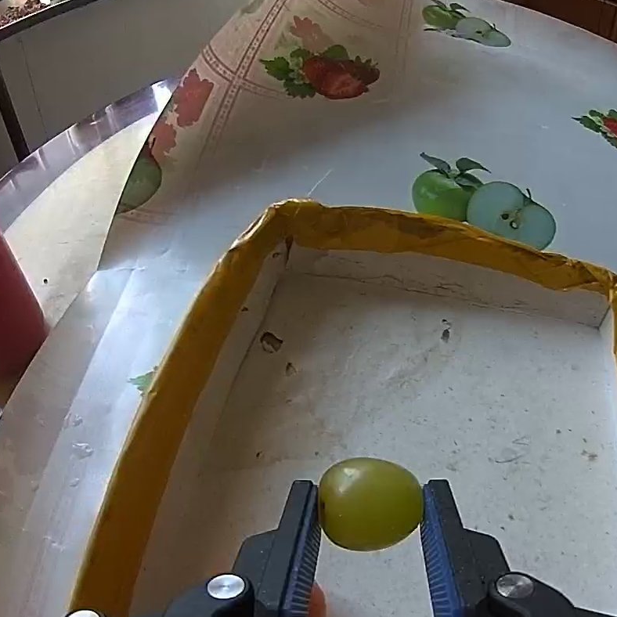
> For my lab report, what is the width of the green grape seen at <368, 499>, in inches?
1.0 inches
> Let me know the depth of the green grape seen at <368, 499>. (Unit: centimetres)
11.1 centimetres
